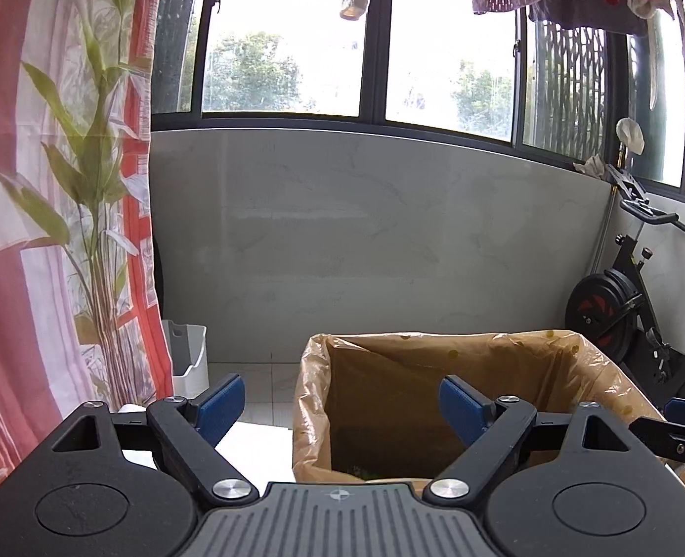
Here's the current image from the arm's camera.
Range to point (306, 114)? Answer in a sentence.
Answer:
The camera's distance to point (306, 114) comes out to 1.42 meters.
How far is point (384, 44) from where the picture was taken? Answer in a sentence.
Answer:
The distance from the camera to point (384, 44) is 1.37 meters.
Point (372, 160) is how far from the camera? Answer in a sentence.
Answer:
In this image, the depth of point (372, 160) is roughly 1.38 meters.
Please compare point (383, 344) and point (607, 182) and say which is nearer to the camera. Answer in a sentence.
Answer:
Comparing point (383, 344) with point (607, 182), the nearer to the camera is point (383, 344).
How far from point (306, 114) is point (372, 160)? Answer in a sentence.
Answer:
The segment joining point (372, 160) and point (306, 114) has a length of 0.34 meters.
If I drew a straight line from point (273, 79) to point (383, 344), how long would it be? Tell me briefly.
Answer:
Straight-line distance, point (273, 79) to point (383, 344): 1.36 meters.
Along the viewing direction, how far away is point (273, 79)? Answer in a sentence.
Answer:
The z-distance from the camera to point (273, 79) is 1.35 meters.
